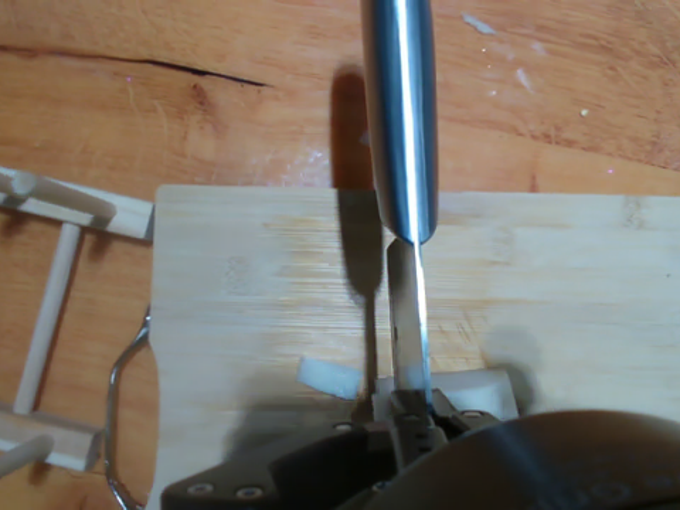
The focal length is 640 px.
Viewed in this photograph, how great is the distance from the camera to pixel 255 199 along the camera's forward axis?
32.0 cm

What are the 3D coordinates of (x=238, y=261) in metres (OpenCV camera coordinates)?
(-0.051, 0.003, 0.317)

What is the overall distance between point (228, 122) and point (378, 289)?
0.120 meters

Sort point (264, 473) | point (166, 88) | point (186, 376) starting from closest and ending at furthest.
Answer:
point (264, 473) < point (186, 376) < point (166, 88)

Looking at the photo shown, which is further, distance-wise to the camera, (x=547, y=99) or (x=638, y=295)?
(x=547, y=99)

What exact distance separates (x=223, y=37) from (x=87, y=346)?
0.179 metres

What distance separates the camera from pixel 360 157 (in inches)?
13.45

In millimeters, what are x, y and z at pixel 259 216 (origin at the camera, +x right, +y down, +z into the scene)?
(-40, -20, 319)

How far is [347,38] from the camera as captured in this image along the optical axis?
0.346 meters

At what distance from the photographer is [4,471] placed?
252mm

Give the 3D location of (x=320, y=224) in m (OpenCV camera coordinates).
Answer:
(-0.010, -0.015, 0.321)

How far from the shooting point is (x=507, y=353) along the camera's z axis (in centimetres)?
31.9

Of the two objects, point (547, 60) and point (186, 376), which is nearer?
point (186, 376)

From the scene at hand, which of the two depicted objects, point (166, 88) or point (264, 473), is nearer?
point (264, 473)

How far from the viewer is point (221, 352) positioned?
314mm

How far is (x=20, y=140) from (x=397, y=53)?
0.240 m

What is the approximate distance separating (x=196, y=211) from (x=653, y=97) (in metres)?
0.249

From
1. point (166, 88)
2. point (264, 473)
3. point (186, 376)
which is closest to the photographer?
point (264, 473)

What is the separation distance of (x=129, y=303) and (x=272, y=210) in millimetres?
91

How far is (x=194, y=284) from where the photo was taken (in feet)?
1.036

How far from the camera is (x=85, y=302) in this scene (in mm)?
330

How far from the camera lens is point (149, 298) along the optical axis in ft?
1.086

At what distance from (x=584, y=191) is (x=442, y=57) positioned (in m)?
0.104
